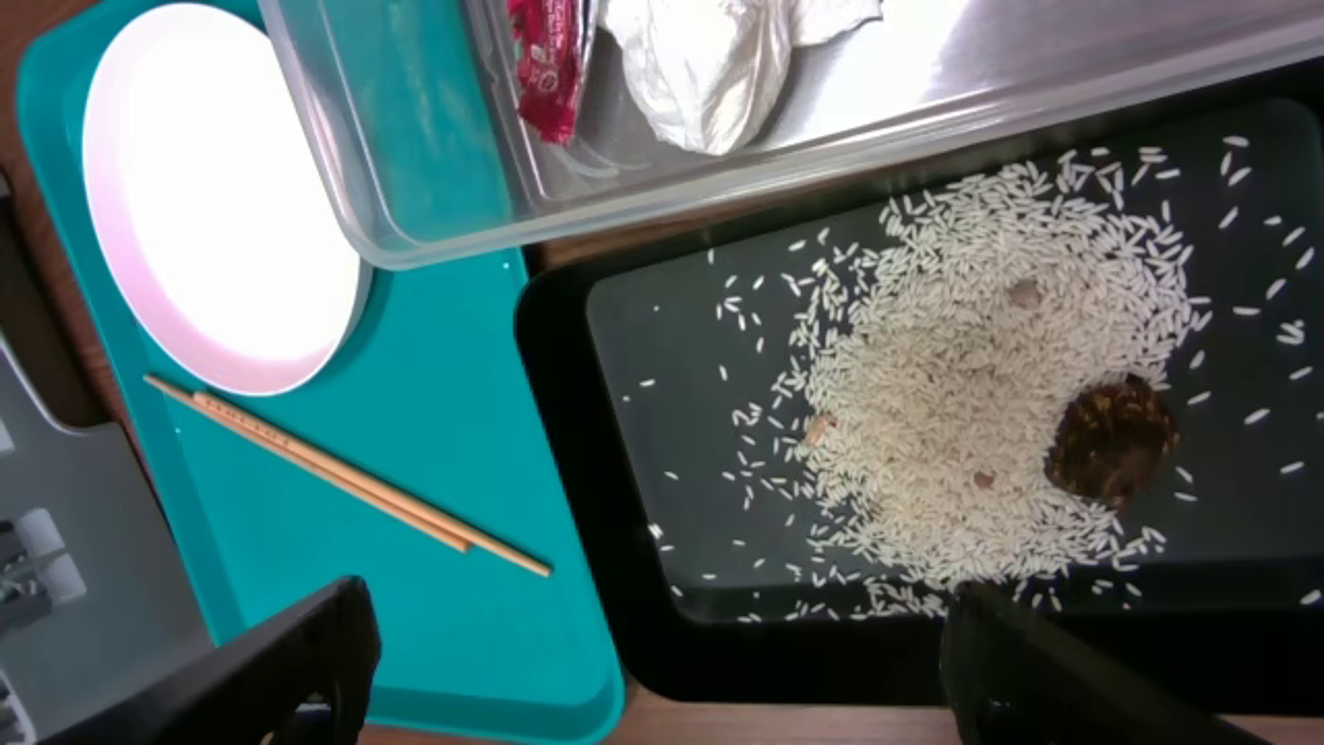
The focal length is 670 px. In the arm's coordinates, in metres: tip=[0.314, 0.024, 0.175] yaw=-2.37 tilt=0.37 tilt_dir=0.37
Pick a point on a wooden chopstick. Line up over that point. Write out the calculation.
Wooden chopstick: pixel (203, 402)
Where the gripper would land: (818, 337)
Error right in the image ~ -0.349 m
Error up in the image ~ -0.071 m
Image right, in the arm's axes = (cos(yaw), sin(yaw)) = (cos(-2.37), sin(-2.37)) = (-0.717, -0.697)
Image up, in the arm's axes = (-sin(yaw), cos(yaw)) = (0.697, -0.717)
Move = error right * image right + error up * image up = -0.349 * (-0.717, -0.697) + (-0.071) * (0.697, -0.717) = (0.201, 0.294) m
Target = tip + move = (0.314, 0.024) + (0.201, 0.294) = (0.515, 0.318) m
Distance to move = sqrt(0.201**2 + 0.294**2) = 0.356 m
Lined up before moving (within 0.02 m)? 0.356 >= 0.02, so no
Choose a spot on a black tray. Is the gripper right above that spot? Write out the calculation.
Black tray: pixel (1225, 586)
Where the gripper would land: (818, 337)
Error right in the image ~ 0.145 m
Error up in the image ~ -0.075 m
Image right, in the arm's axes = (cos(yaw), sin(yaw)) = (cos(-2.37), sin(-2.37)) = (-0.717, -0.697)
Image up, in the arm's axes = (-sin(yaw), cos(yaw)) = (0.697, -0.717)
Move = error right * image right + error up * image up = 0.145 * (-0.717, -0.697) + (-0.075) * (0.697, -0.717) = (-0.156, -0.047) m
Target = tip + move = (0.314, 0.024) + (-0.156, -0.047) = (0.158, -0.023) m
Distance to move = sqrt((-0.156)**2 + (-0.047)**2) = 0.163 m
Lined up (within 0.02 m)? 0.163 >= 0.02, so no
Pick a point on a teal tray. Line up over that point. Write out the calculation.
Teal tray: pixel (499, 669)
Where the gripper would land: (818, 337)
Error right in the image ~ -0.158 m
Error up in the image ~ -0.203 m
Image right, in the arm's axes = (cos(yaw), sin(yaw)) = (cos(-2.37), sin(-2.37)) = (-0.717, -0.697)
Image up, in the arm's axes = (-sin(yaw), cos(yaw)) = (0.697, -0.717)
Move = error right * image right + error up * image up = -0.158 * (-0.717, -0.697) + (-0.203) * (0.697, -0.717) = (-0.028, 0.256) m
Target = tip + move = (0.314, 0.024) + (-0.028, 0.256) = (0.286, 0.280) m
Distance to move = sqrt((-0.028)**2 + 0.256**2) = 0.258 m
Lined up before moving (within 0.02 m)? 0.258 >= 0.02, so no
